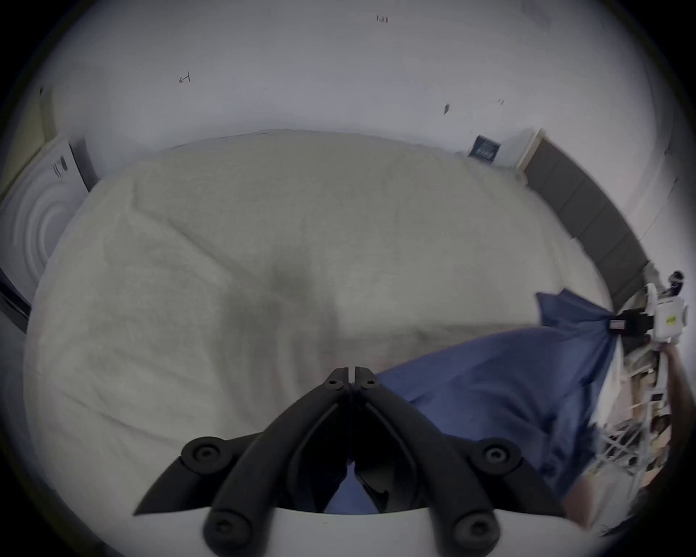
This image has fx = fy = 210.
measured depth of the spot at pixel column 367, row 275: 10.4 in
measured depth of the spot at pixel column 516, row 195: 23.3 in
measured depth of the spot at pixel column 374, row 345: 8.6 in
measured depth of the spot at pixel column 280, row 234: 11.0 in
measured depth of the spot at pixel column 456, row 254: 12.8 in
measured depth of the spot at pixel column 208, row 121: 18.9 in
